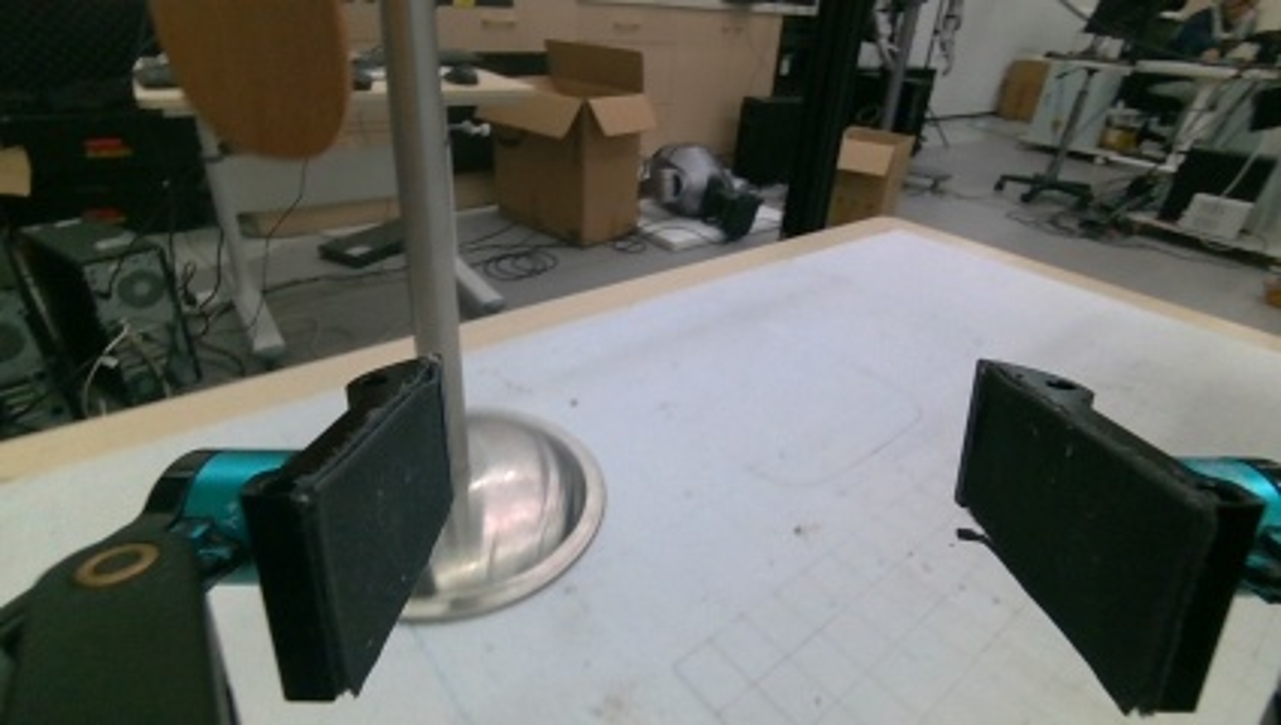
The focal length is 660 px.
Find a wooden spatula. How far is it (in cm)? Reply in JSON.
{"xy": [255, 52], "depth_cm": 20.9}
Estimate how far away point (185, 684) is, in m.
0.046
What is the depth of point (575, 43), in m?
2.481
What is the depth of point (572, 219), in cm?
241.0
